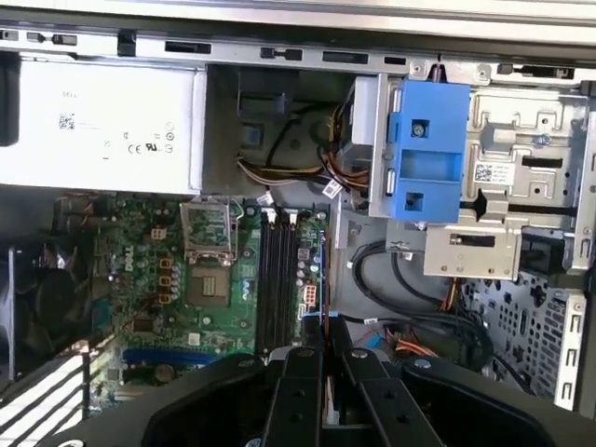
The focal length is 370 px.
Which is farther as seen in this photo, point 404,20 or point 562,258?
point 562,258

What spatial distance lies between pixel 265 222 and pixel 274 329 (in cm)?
11.1

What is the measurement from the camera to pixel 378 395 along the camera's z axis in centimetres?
9.0

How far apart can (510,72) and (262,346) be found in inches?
12.40

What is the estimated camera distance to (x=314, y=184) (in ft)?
1.25

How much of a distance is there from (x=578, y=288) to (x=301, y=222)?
9.02 inches

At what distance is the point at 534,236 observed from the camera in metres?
0.26

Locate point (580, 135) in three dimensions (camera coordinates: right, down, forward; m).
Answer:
(0.174, -0.057, 0.225)

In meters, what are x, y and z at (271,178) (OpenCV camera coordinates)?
(-0.027, -0.050, 0.369)

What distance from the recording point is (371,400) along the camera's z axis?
0.289 ft

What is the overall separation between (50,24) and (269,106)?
19.8 centimetres

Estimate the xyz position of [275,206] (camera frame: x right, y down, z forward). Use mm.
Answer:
(-23, -21, 367)

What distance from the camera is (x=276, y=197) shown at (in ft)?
1.24

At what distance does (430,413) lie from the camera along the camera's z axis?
0.336 ft

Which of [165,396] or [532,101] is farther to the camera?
[532,101]

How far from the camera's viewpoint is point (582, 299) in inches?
8.85

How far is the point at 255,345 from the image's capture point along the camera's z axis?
378 mm

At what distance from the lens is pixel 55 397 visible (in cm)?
33.9

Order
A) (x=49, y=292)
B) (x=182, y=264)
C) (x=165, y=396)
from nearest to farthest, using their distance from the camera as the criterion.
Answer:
(x=165, y=396), (x=49, y=292), (x=182, y=264)

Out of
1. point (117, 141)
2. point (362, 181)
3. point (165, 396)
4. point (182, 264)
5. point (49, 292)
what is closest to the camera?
point (165, 396)

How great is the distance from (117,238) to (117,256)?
0.060 ft

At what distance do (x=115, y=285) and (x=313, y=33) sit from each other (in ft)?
1.02

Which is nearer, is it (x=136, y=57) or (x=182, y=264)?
(x=136, y=57)
